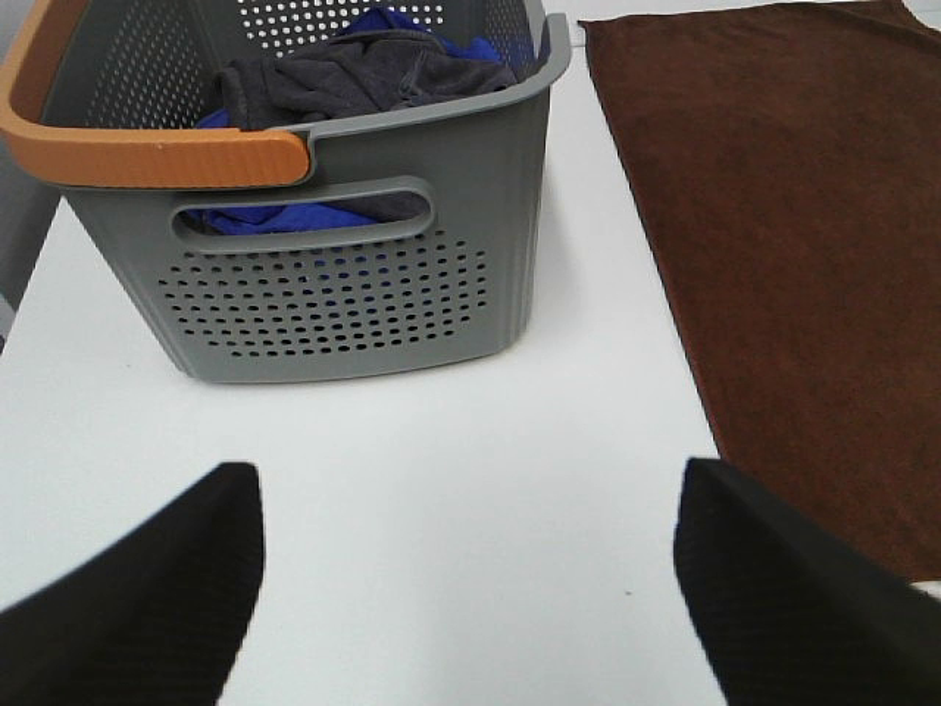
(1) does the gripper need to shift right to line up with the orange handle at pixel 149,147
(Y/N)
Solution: N
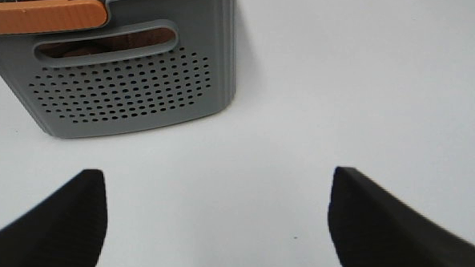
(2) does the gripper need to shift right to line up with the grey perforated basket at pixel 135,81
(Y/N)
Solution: N
